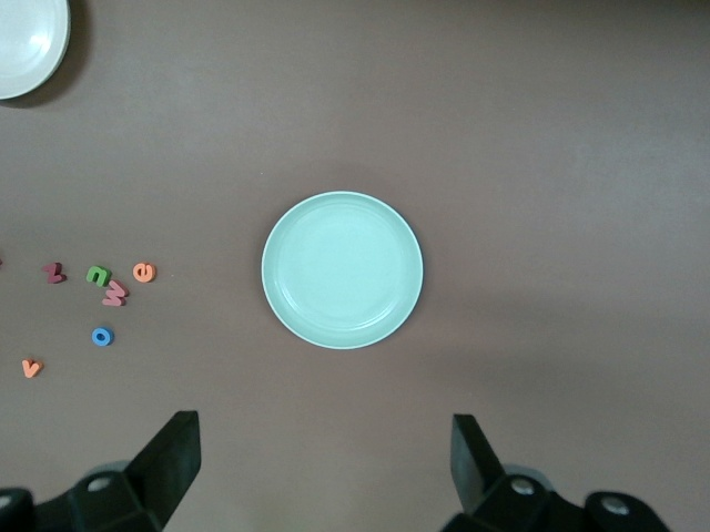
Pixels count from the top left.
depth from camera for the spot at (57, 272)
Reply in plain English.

It's about 56 cm away.

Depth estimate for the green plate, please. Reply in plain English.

55 cm.

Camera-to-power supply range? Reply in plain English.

I can't find the power supply in this picture.

